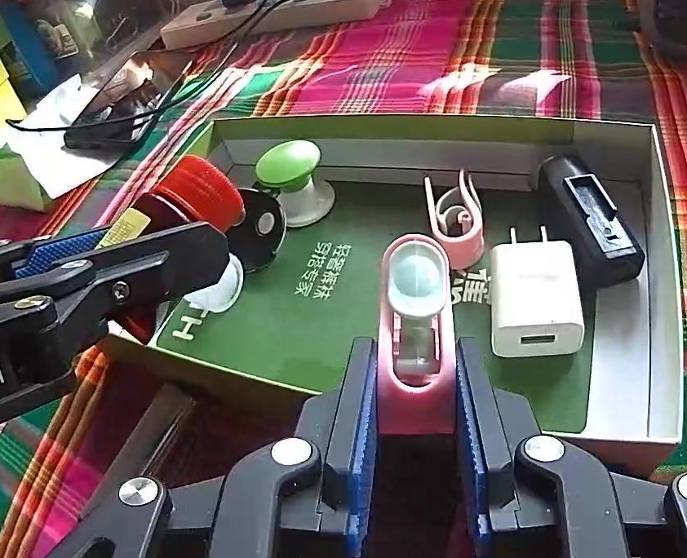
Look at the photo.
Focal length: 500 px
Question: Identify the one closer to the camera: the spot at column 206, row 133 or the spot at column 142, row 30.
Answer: The spot at column 206, row 133

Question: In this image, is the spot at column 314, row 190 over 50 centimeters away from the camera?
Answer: No

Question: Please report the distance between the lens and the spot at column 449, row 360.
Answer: 11.1 centimeters

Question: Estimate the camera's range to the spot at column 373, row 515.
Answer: 15.9 centimeters

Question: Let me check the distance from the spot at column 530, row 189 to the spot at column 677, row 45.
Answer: 18.0 centimeters

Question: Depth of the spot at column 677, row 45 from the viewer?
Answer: 25.9 centimeters

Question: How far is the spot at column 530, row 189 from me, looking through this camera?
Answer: 22.7 centimeters

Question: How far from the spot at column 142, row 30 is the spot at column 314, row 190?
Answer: 55.2 centimeters

